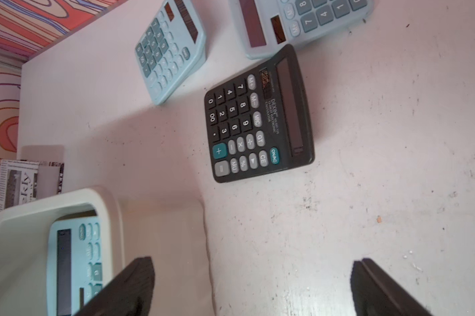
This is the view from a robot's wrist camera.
Would moving the gripper 8.5 cm in its pointing direction leave it still before the black calculator seen at (x=257, y=113)? Return a boolean.
Answer: true
Along the approach direction, how far must the gripper still advance to reach the light-blue plastic calculator seen at (x=74, y=260), in centimetres? Digits only.
Answer: 12.8
I'm aiming for the light-blue plastic calculator seen at (x=74, y=260): left or right from here?
Answer: left
Calculate the tool-frame translation, excluding approach, that aligns the gripper with the black calculator seen at (x=257, y=113). I need it in centimetres.
Answer: left 0.1, then up 0.2
